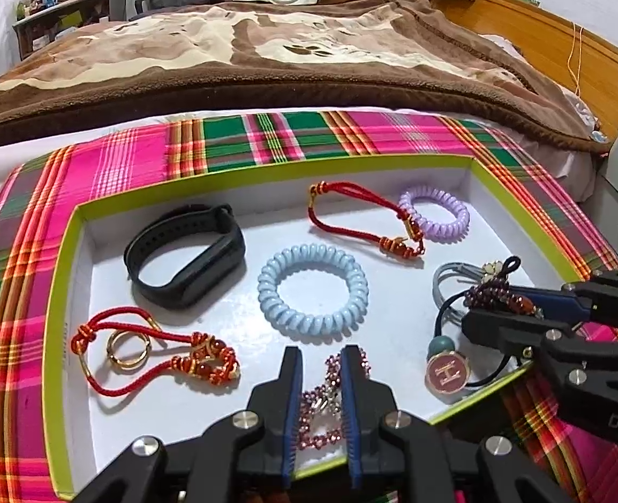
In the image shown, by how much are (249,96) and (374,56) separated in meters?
0.60

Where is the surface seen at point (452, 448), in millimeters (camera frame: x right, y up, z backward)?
(37, -50, -68)

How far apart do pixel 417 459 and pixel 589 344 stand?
84mm

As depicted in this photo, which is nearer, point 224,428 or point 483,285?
point 224,428

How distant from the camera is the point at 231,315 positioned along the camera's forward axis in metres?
0.15

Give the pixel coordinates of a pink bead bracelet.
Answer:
(324,401)

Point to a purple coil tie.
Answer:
[434,214]

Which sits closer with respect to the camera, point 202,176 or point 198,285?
point 198,285

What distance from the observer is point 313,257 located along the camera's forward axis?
174mm

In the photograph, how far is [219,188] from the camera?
181 millimetres

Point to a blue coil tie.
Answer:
(314, 294)

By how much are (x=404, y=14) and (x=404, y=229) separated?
5.091 feet

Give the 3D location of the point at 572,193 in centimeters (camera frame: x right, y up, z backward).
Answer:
(67.3, 16.3, -63.9)

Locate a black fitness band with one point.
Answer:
(188, 254)

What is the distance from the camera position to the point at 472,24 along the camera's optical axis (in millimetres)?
1277

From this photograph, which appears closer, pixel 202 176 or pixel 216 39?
pixel 202 176

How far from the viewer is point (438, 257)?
0.19 meters

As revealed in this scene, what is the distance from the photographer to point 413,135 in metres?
0.30

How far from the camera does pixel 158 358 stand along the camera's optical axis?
0.13 metres

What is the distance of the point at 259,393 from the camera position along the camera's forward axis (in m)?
0.09

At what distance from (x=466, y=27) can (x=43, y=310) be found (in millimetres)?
1972

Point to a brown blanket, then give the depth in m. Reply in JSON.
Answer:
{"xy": [271, 47], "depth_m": 0.714}
